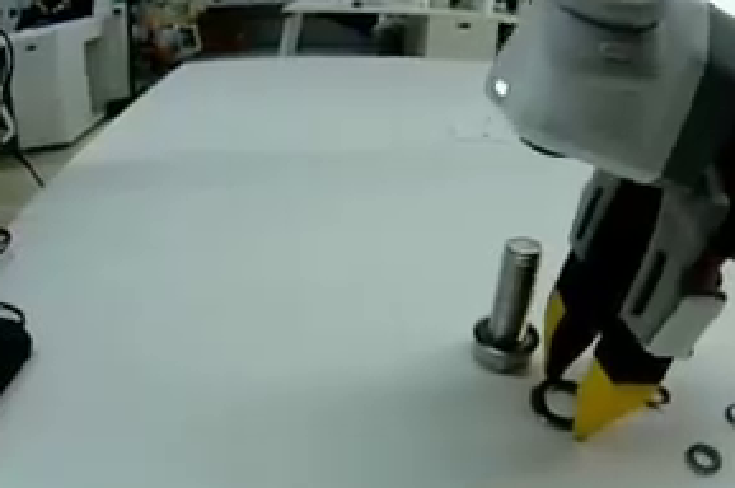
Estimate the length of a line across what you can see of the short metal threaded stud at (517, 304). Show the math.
Actual size ≈ 6.9 cm
Endpoints: (493, 369), (540, 245)
Size in pixels = √((540 - 493)² + (369 - 245)²) = 133 px
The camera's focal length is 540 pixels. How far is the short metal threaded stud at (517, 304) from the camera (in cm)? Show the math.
Distance from the camera = focal length · actual size / size in pixels = 540 · 6.9 / 133 = 28.0 cm
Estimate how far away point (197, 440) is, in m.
0.222
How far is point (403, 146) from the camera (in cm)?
57.0
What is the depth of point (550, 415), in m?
0.251
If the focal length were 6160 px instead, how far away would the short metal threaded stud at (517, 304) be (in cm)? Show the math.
Distance from the camera = focal length · actual size / size in pixels = 6160 · 6.9 / 133 = 319.6 cm
